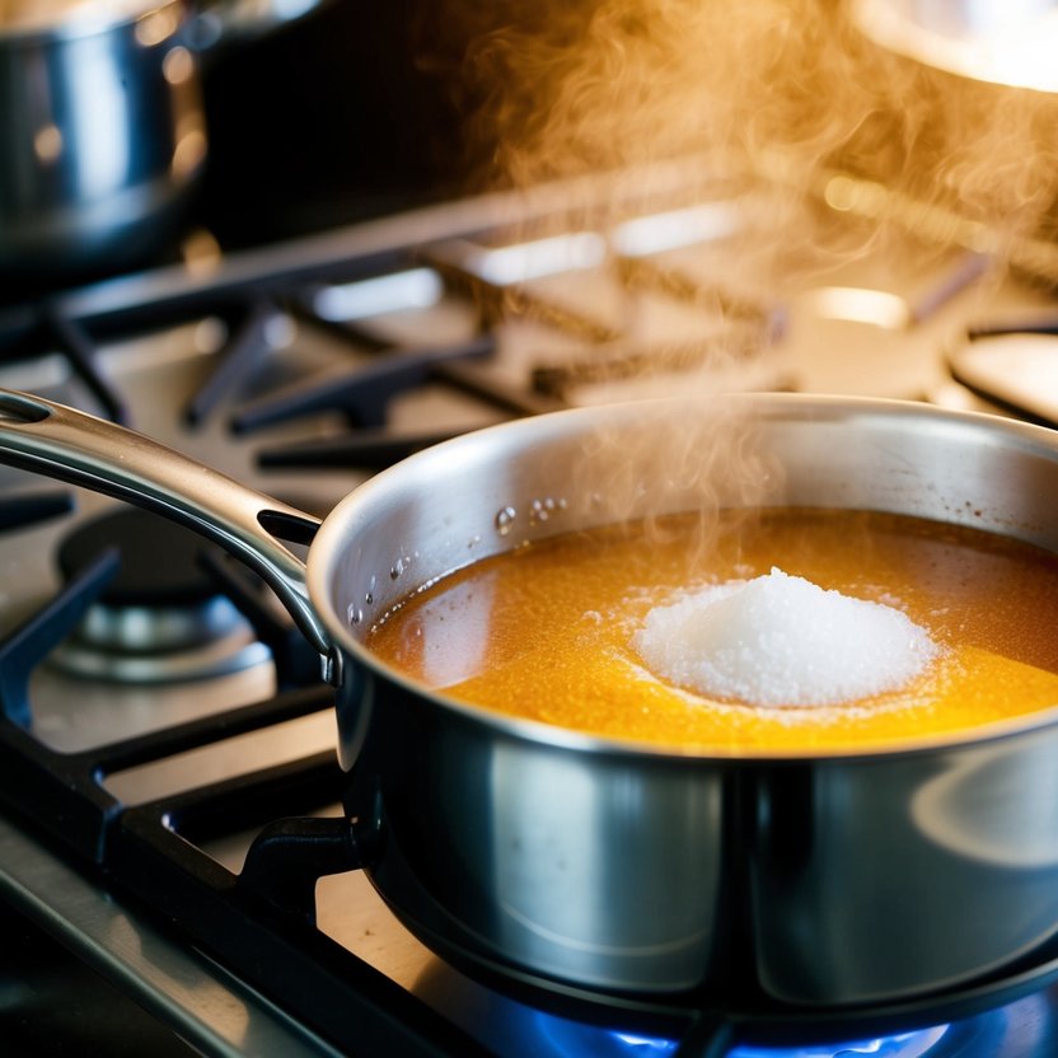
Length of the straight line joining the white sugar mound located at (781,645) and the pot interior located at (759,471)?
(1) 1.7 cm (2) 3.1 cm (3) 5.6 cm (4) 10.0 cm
4
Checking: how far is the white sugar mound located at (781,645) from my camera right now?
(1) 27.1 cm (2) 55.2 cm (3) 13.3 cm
2
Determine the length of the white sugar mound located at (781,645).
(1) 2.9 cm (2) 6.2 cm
2
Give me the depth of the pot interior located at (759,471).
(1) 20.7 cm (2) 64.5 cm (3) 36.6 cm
2
